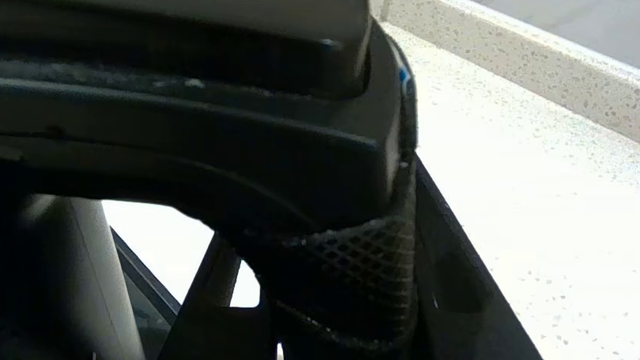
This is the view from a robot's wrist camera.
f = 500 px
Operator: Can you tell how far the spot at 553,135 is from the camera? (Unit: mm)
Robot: About 387 millimetres.
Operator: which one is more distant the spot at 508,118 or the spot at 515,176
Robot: The spot at 508,118.
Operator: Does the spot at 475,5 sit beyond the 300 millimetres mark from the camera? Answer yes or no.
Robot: Yes.
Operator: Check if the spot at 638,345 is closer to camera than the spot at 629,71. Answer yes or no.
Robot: Yes.
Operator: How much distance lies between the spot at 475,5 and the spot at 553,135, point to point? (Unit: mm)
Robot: About 148 millimetres.
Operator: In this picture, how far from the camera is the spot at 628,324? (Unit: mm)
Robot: About 255 millimetres.
